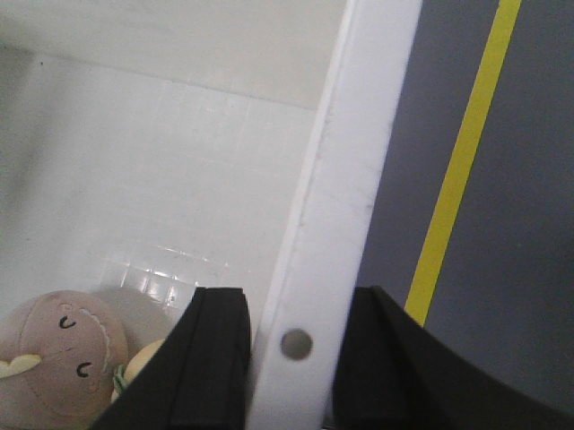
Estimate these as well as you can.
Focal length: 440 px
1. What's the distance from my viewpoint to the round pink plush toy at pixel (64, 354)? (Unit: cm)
26.0
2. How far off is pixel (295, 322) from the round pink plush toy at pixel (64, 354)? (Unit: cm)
23.0
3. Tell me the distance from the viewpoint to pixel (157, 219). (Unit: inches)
13.0
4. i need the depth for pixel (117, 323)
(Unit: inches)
11.4
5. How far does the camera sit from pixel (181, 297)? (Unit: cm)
31.8
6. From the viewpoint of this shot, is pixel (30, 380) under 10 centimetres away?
no
